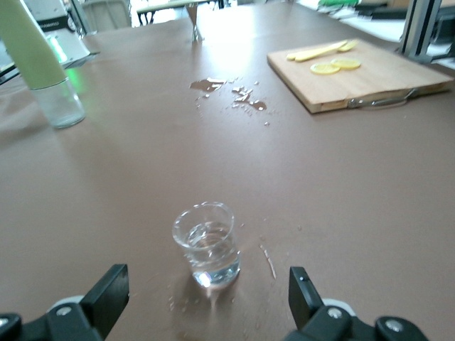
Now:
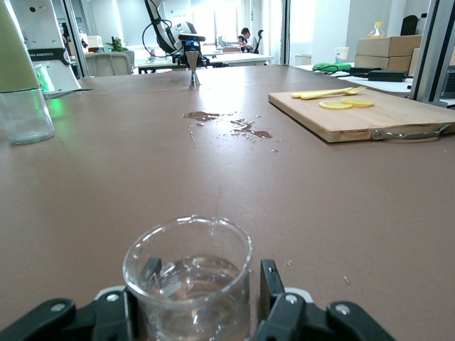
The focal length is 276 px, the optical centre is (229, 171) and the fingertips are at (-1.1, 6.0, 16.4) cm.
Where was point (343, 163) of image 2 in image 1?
[320, 136]
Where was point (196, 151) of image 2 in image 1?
[204, 128]
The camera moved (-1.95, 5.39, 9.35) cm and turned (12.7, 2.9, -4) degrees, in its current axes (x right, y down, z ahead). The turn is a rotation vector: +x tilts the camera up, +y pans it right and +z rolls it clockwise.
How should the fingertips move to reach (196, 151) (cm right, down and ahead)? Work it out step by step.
Same point in image 1: (204, 128)
Lens distortion: small
With the camera's turn undone = (204, 128) rotated by (-12.7, -2.9, 4) degrees = (191, 187)
Shift in y = 187 - 151 = 36 px
Pixels from centre = 187 - 171 = 16 px
Depth = (focal length × move down - pixels from centre × move ahead) / shift = (276 × 5.39 - 16 × 9.35) / 36 = (1487.64 - 149.6) / 36 = 1338.04 / 36 = 37.2 cm
Right of the camera = (x - centre x) × depth / focal length = (196 - 229) × 37.2 / 276 = -4.4 cm
Down from the camera = (y - centre y) × depth / focal length = (151 - 171) × 37.2 / 276 = -2.7 cm
Offset = (right, down, depth) - fingertips = (-4.4, -2.7, 37.2) - (-1.1, 6.0, 16.4) = (-3.3, -8.7, 20.8) cm
Is that point where the fingertips would close? no
